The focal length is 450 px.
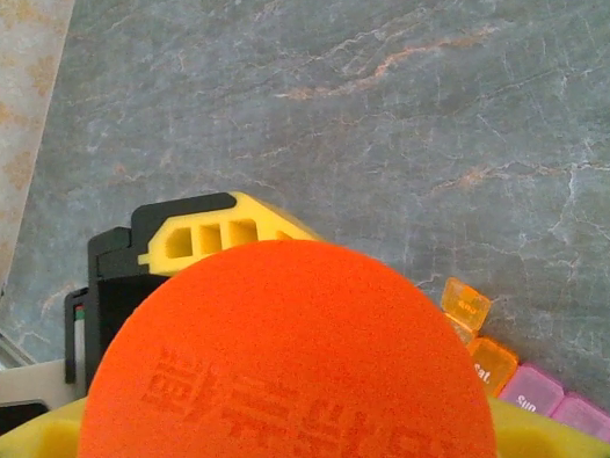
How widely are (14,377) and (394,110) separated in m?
0.296

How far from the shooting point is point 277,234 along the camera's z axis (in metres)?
0.153

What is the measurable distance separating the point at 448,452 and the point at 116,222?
51.0cm

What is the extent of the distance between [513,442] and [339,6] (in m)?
0.382

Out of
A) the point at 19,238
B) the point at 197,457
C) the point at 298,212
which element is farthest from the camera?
the point at 19,238

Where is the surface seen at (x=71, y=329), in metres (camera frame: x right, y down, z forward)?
(-0.088, 0.038, 0.168)

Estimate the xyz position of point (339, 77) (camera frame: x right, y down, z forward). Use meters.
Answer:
(0.028, -0.125, 0.376)

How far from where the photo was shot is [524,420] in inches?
2.82

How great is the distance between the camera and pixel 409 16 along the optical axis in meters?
0.349

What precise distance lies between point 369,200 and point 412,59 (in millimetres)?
111

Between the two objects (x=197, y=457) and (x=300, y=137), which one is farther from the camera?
(x=300, y=137)

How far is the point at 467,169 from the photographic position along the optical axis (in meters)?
0.320

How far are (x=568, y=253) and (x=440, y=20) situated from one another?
18.9cm

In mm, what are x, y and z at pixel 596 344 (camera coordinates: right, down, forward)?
(177, 70, 274)

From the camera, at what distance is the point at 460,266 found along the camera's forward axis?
31.7 cm

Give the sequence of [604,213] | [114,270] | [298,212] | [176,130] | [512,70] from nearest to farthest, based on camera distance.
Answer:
[114,270], [604,213], [512,70], [298,212], [176,130]

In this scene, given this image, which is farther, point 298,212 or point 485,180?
point 298,212

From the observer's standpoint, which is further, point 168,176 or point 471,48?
point 168,176

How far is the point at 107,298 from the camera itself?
0.162 meters

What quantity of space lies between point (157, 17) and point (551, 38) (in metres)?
0.393

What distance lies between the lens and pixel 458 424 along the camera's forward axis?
0.052 m

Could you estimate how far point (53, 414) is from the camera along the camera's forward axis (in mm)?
70

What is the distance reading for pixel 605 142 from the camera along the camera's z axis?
0.918 ft
